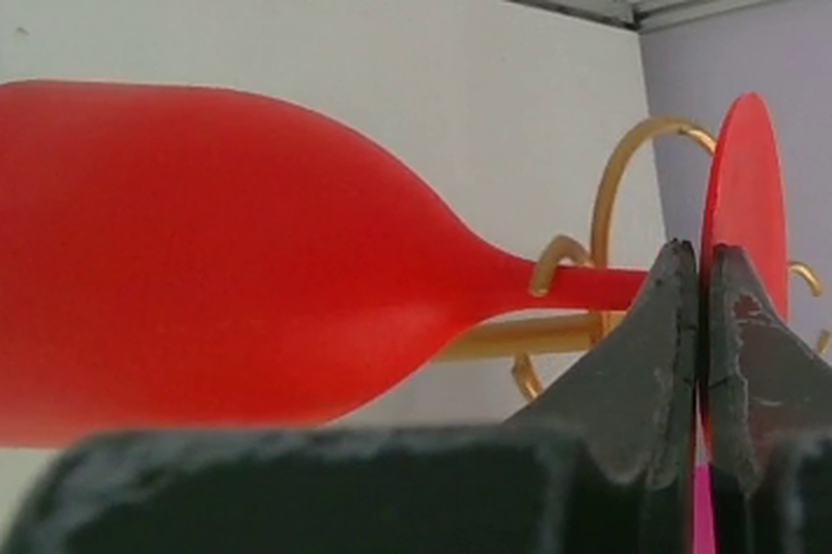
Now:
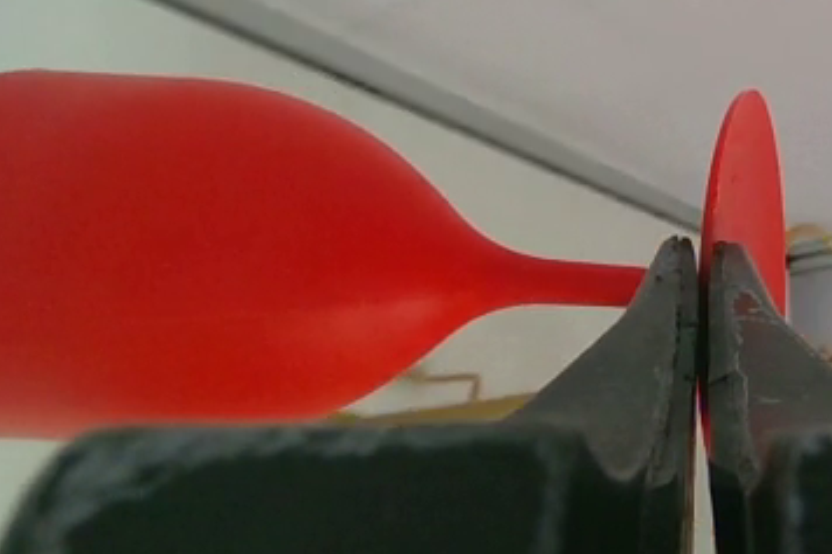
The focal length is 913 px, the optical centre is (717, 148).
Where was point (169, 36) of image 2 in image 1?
out of view
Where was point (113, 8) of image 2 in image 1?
out of view
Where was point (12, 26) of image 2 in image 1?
out of view
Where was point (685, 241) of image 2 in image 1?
on the gripper
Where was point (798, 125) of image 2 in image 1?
out of view
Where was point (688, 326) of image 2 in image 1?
on the gripper
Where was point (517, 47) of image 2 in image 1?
out of view
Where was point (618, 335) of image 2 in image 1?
on the gripper
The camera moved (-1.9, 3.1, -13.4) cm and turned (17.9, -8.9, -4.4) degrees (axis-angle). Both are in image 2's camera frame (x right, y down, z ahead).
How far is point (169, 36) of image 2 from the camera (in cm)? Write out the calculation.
Same point in image 1: out of view, so can't triangulate
Depth ~ 49.8 cm
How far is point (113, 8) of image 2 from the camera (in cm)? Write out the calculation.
Same point in image 1: out of view, so can't triangulate
Depth ~ 47.6 cm
